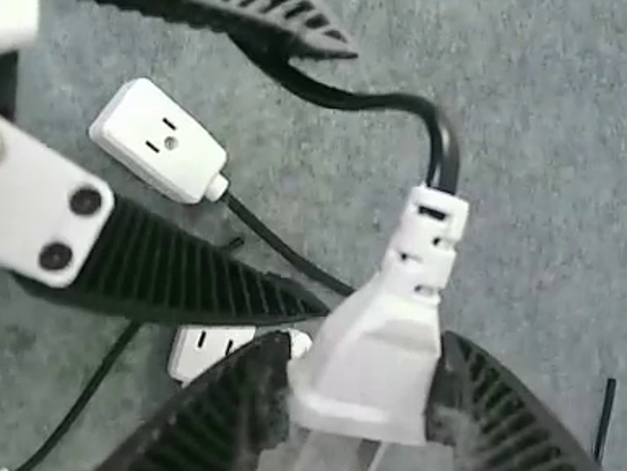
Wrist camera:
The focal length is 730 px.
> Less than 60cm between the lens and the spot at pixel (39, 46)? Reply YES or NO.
YES
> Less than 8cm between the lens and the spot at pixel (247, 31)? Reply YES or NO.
NO
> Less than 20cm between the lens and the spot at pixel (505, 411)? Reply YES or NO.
YES
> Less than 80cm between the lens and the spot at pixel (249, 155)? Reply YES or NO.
YES
